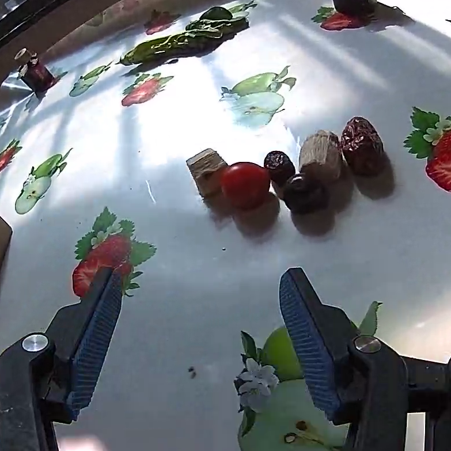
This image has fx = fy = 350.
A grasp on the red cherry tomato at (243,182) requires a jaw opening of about 0.031 m.
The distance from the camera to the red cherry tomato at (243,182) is 0.222 m.
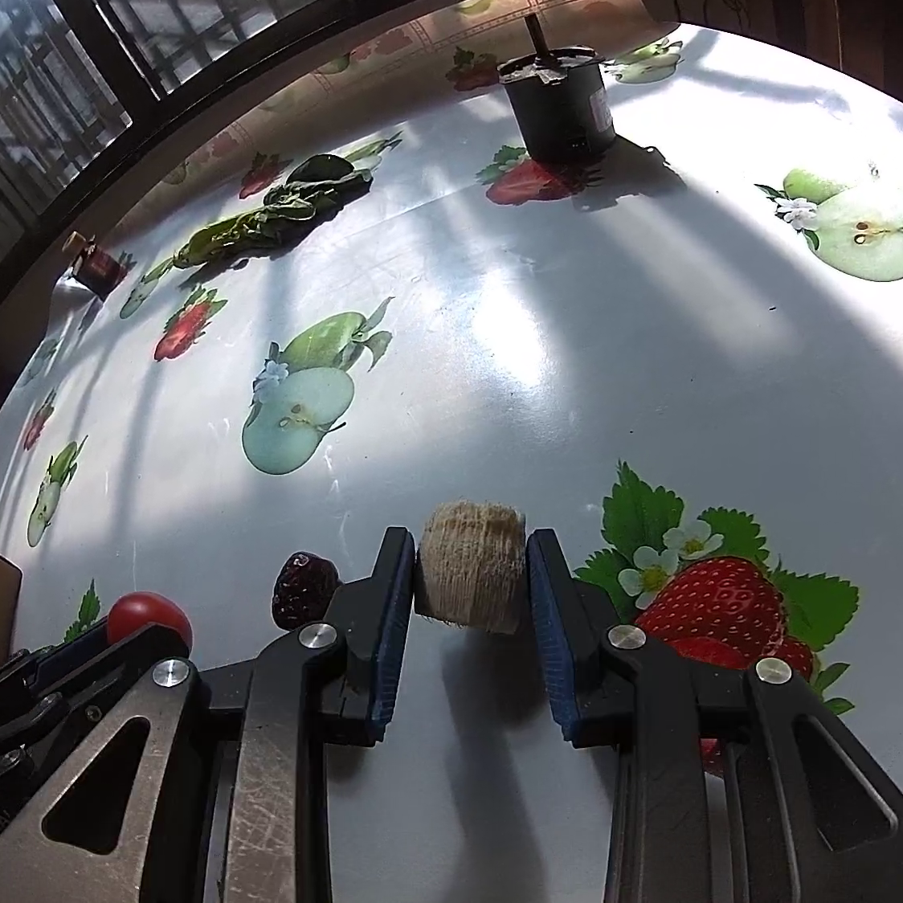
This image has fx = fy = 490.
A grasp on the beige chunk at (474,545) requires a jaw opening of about 0.024 m.
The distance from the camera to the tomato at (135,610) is 0.127 m.
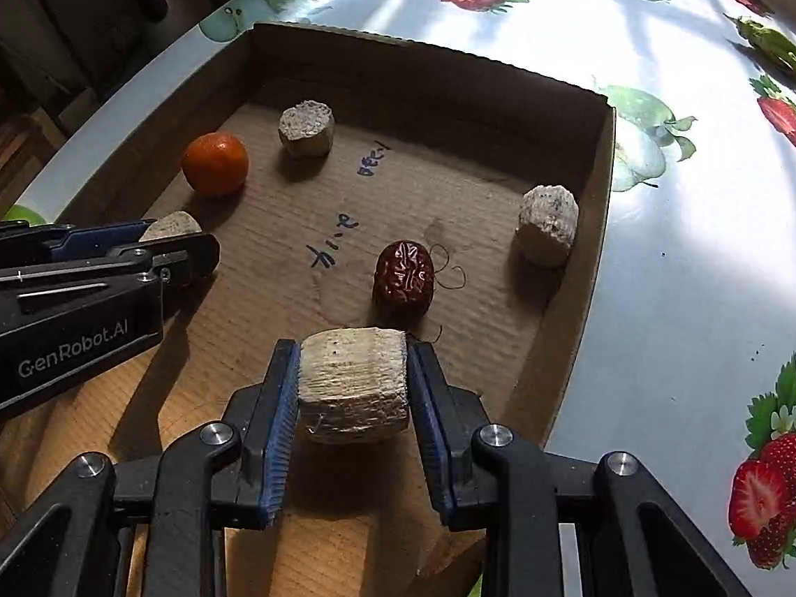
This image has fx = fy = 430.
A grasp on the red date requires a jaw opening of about 0.021 m.
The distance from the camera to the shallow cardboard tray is 0.197 m.
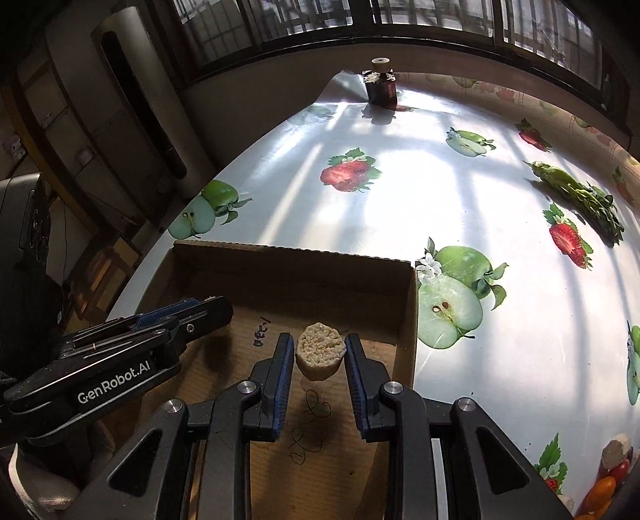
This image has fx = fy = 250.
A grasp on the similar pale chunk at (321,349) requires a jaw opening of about 0.022 m.
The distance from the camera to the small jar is 0.325 m.
